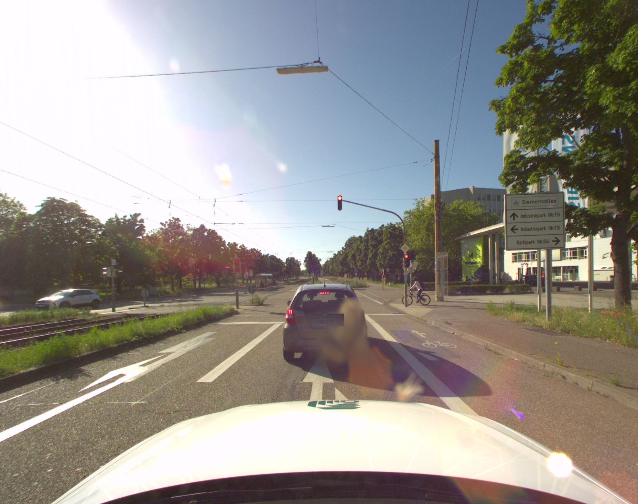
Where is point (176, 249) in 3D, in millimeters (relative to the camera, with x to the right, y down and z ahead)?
(-24595, -326, 55354)

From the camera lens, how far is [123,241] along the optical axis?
41952 millimetres

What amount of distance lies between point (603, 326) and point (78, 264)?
155 ft

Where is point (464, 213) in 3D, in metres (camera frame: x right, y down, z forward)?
(24.02, -6.11, 51.58)

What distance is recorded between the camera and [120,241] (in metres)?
41.7

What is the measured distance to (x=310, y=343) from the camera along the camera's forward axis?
18.6 ft

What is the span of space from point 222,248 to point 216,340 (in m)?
75.8

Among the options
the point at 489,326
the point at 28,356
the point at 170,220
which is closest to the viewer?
the point at 28,356

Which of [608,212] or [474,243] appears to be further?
[474,243]

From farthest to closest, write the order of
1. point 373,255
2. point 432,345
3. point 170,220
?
point 373,255, point 170,220, point 432,345

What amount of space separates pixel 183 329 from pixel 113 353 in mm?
3284

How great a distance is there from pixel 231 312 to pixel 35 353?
977 cm

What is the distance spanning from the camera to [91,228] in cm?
4128

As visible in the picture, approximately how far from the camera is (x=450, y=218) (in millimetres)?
53856

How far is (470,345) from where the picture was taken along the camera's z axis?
733 centimetres

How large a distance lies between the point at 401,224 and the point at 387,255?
1038 centimetres

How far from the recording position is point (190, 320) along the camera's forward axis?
37.5ft

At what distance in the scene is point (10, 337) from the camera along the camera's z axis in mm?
10326

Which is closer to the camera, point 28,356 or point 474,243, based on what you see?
point 28,356

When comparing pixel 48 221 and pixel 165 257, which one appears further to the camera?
pixel 165 257

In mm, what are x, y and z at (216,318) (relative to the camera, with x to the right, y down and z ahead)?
(-4365, 2838, 13387)

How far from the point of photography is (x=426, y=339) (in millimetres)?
8043

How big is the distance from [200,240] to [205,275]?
912 centimetres
